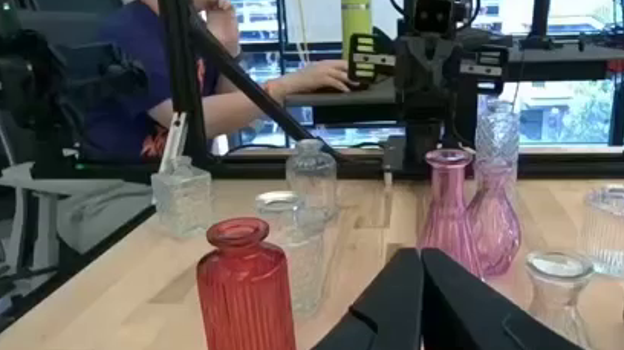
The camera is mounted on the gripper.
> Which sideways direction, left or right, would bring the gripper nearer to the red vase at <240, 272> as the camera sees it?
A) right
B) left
B
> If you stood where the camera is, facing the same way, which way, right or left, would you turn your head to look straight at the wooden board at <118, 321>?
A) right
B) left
B
